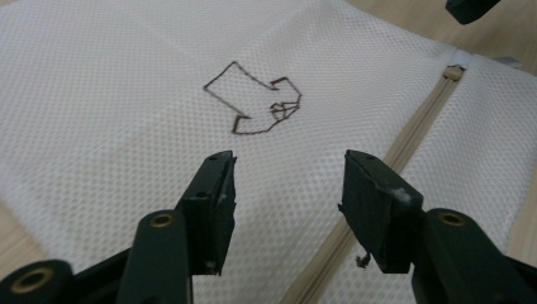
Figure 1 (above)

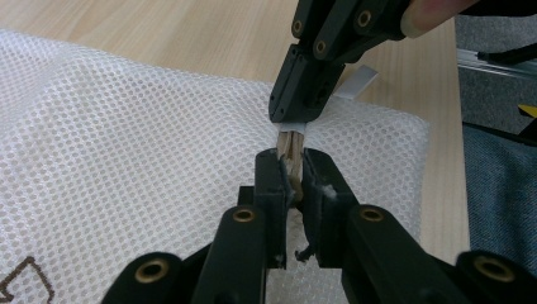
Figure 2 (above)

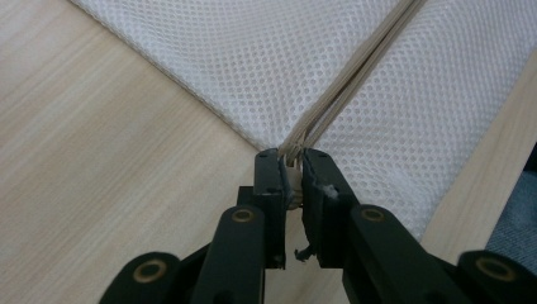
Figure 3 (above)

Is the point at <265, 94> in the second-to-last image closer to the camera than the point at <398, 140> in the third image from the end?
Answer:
yes
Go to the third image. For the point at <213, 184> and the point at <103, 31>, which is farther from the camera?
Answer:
the point at <103, 31>
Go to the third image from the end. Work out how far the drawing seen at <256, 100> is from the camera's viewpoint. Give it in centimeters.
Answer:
19.1 centimetres
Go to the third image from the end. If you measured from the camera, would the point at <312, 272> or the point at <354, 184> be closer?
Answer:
the point at <354, 184>
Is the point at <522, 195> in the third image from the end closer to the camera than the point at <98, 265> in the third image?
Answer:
no
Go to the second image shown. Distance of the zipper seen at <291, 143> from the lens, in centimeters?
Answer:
14.1 centimetres
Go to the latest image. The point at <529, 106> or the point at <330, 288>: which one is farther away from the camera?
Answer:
the point at <529, 106>
